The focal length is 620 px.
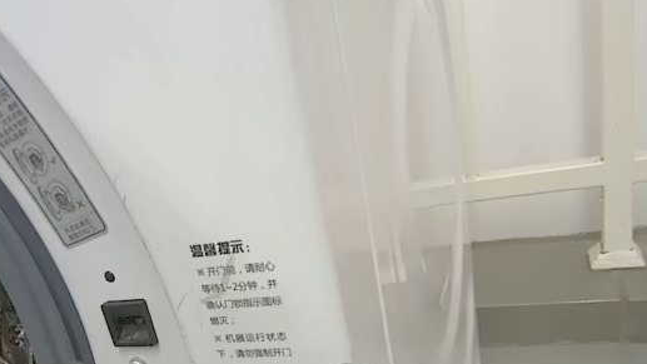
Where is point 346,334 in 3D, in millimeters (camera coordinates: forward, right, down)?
(212, 8, 52)

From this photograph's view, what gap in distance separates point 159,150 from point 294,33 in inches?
2.18

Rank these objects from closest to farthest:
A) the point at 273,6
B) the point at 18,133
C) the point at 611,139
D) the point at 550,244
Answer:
1. the point at 273,6
2. the point at 18,133
3. the point at 611,139
4. the point at 550,244

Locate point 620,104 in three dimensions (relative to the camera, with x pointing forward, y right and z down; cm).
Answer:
(108.0, 43.5, -10.5)

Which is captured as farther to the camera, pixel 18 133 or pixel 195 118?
pixel 18 133

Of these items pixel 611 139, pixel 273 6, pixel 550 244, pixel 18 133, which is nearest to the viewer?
pixel 273 6

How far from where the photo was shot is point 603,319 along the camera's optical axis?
3.397 feet

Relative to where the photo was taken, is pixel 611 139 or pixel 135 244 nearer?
pixel 135 244

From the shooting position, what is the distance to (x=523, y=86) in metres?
1.212

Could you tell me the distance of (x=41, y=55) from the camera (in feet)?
0.672

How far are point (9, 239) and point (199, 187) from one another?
0.111 meters

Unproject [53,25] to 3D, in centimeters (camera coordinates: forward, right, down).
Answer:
(20.2, -8.7, -5.1)

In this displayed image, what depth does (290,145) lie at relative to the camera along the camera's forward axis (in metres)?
0.196

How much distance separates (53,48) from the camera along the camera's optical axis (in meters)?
0.203

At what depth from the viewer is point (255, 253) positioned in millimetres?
207

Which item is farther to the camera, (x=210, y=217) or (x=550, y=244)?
(x=550, y=244)

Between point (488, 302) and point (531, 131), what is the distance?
0.318 metres

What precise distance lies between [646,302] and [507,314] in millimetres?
191

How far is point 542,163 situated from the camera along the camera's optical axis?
1.223 meters

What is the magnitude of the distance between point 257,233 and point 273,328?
36 millimetres

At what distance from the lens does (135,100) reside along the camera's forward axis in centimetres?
20.2

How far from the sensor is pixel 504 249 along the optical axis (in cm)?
128.9
